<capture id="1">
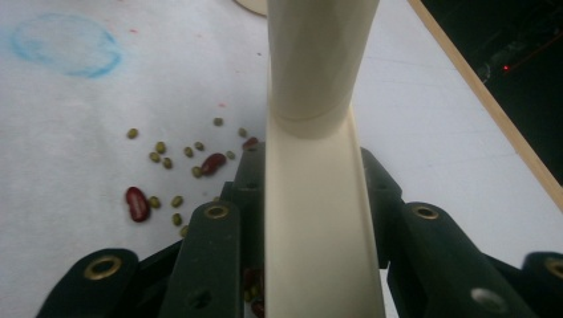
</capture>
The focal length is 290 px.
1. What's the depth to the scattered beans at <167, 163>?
14.2 cm
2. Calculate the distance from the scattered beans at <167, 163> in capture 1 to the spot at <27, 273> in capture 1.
6.5 cm
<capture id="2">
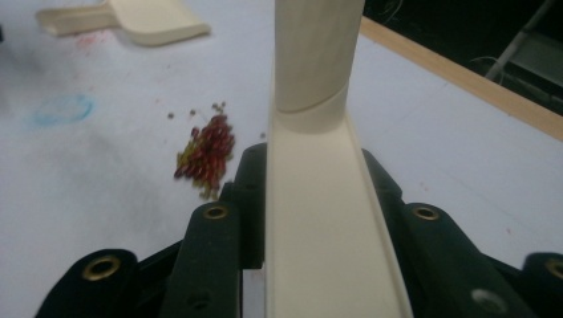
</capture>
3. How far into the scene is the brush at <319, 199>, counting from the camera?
7.9 cm
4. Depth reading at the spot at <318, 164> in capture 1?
8.6 cm
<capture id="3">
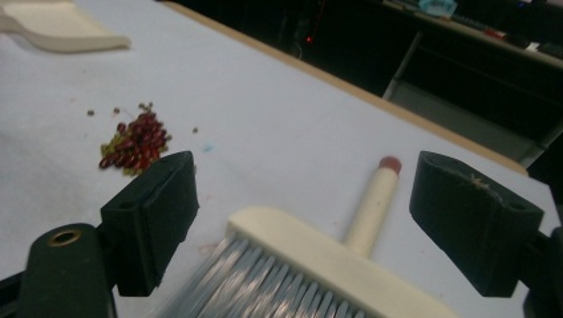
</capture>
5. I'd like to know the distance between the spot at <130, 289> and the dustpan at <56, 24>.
46.9 cm
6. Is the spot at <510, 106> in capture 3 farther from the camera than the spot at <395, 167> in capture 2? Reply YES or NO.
YES
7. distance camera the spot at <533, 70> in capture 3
95.0 cm
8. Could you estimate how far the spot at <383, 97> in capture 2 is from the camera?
34.3 cm
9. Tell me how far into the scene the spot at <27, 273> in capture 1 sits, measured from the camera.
10.2 cm
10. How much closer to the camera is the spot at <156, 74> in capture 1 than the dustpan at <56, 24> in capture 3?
21.9 cm
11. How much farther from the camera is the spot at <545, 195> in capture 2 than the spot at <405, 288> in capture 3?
10.0 cm
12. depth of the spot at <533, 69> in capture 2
131.5 cm
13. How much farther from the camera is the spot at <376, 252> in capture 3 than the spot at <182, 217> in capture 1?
8.8 cm
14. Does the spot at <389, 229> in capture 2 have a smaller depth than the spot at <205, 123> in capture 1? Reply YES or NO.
YES
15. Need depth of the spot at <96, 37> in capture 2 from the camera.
36.4 cm
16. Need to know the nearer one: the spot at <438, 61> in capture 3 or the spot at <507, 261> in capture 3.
The spot at <507, 261> in capture 3
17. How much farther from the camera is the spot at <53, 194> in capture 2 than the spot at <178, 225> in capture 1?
8.9 cm
